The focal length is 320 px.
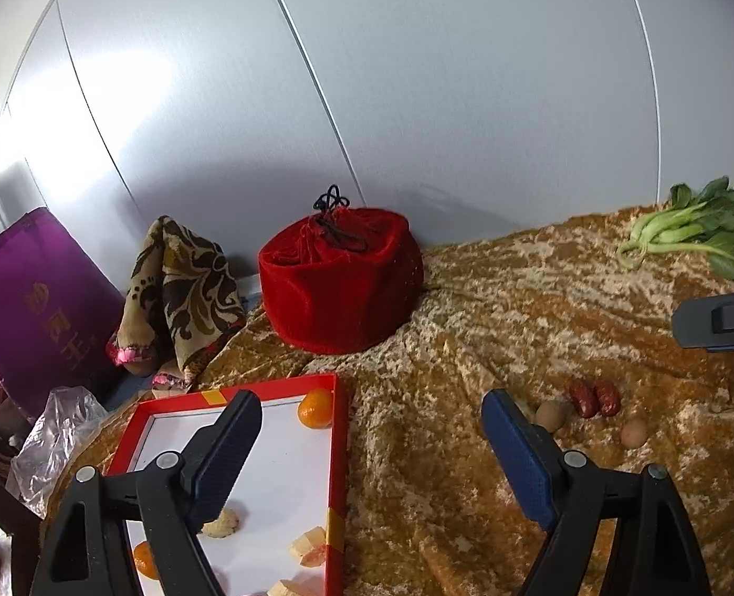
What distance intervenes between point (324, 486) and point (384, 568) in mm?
76

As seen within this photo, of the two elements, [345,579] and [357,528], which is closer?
[345,579]

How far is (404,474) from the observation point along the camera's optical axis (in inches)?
7.63

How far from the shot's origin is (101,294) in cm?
39.7

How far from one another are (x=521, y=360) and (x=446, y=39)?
314mm

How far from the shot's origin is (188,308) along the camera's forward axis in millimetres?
349

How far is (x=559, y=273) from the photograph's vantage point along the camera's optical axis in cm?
28.2

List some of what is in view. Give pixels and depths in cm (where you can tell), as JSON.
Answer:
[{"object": "purple box", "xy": [35, 307]}, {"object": "red drawstring pouch", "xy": [337, 297], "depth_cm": 27.6}, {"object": "red tray", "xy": [335, 465], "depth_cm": 19.4}, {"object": "plastic bag", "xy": [56, 433]}, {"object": "patterned cloth", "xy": [182, 286], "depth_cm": 35.2}]

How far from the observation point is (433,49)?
0.25 m

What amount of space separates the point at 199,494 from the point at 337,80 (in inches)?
14.44

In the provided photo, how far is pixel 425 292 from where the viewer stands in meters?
0.34

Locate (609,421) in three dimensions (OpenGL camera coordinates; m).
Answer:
(0.171, -0.086, -0.168)

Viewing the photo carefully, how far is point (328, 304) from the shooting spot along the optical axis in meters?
0.28

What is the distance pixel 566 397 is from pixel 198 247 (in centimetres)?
43.4

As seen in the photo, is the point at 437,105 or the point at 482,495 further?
the point at 437,105

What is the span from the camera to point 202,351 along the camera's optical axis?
0.33 meters

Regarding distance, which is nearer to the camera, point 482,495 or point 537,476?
point 537,476

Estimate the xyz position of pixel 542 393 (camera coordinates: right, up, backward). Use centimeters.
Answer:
(12.9, -7.0, -20.6)
